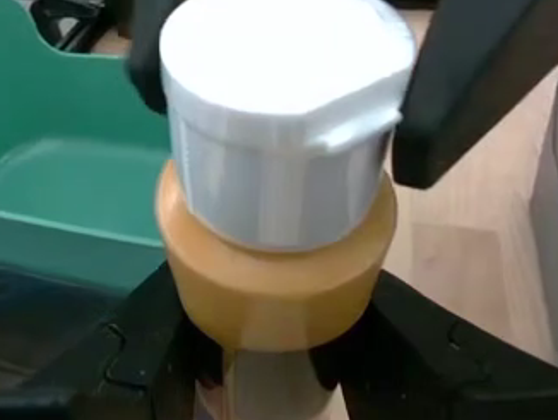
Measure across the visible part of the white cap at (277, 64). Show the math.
Actual size ~ 2.8 cm
Endpoints: (163, 64), (411, 64)
Apparent size = 411 - 163 = 248 px
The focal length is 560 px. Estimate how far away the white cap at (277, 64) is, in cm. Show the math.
Distance from the camera = focal length * actual size / apparent size = 560 * 2.8 / 248 = 6.3 cm
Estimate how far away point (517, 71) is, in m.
0.072
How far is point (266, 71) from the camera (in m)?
0.062
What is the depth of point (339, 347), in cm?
8.5
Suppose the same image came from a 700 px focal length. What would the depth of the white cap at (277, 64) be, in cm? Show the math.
Distance from the camera = focal length * actual size / apparent size = 700 * 2.8 / 248 = 7.9 cm
